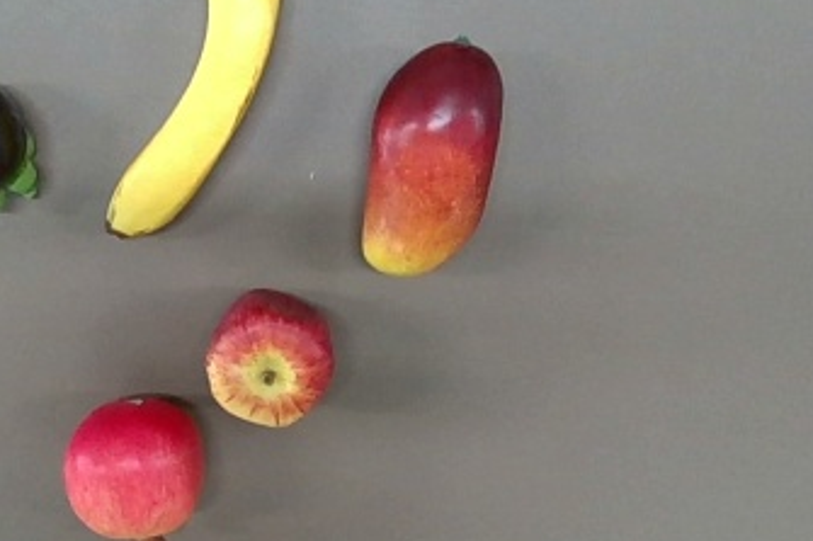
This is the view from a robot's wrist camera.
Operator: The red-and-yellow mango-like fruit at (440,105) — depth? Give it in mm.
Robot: 445mm.
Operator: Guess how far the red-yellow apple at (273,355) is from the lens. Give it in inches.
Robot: 18.7in.
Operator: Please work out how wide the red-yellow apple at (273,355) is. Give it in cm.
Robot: 6.4cm.
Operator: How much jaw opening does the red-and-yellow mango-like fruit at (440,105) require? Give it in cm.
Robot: 5.9cm.
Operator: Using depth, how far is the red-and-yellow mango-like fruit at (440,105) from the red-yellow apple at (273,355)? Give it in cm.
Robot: 14.8cm.
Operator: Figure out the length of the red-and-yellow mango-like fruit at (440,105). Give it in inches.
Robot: 4.5in.
